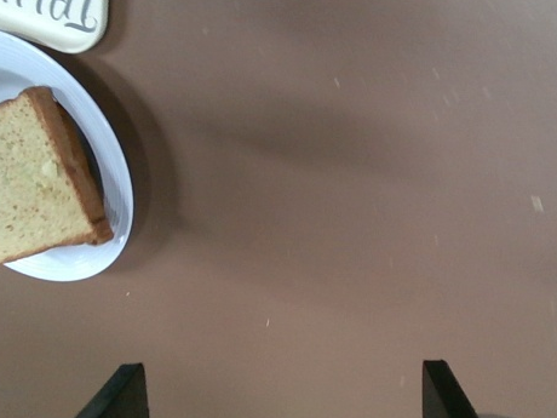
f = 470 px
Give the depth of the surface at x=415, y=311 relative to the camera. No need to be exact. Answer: 377 mm
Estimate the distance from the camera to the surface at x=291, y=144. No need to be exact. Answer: 348 mm
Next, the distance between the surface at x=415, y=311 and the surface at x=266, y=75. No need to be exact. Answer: 220 mm
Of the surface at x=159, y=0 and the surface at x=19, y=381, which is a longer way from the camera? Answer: The surface at x=19, y=381
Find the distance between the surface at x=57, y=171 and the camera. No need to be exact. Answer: 352 mm
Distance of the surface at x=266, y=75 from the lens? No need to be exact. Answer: 330 mm
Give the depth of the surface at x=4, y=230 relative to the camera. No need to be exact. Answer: 374 mm
